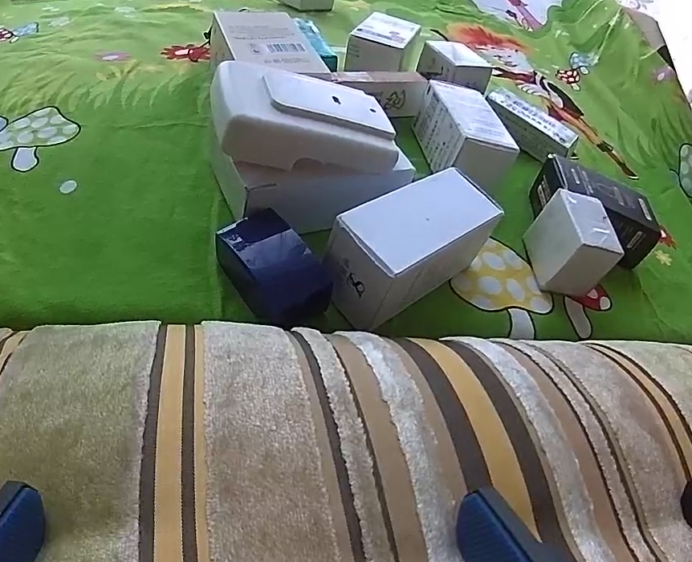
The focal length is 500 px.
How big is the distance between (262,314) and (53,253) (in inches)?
4.16

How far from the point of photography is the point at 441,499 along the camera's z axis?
11.2cm

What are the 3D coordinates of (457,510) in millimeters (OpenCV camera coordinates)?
(30, 55, 111)

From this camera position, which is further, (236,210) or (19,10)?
(19,10)

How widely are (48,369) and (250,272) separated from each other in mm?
91

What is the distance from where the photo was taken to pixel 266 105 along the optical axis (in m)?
0.205

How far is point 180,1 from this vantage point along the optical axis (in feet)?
1.375

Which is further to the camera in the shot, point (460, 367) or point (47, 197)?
point (47, 197)

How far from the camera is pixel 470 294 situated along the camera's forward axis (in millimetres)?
248

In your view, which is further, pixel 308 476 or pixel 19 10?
pixel 19 10

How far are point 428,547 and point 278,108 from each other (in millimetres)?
177

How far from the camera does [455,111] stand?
0.920 ft

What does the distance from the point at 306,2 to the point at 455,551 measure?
0.476 metres

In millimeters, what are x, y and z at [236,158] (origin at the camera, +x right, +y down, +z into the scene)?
(-45, -53, 205)

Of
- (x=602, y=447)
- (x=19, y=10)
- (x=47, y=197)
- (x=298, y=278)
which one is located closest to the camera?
(x=602, y=447)

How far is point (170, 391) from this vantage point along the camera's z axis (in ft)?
0.398

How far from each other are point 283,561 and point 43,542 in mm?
55

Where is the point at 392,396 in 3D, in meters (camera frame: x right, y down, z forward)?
(0.014, 0.032, 0.136)

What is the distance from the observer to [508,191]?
31.4 centimetres

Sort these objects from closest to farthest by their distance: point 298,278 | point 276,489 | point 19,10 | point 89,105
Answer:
point 276,489
point 298,278
point 89,105
point 19,10

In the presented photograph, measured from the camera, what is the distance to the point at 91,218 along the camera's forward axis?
0.721 feet

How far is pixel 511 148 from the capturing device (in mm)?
274

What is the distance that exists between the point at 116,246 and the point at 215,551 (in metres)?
0.165
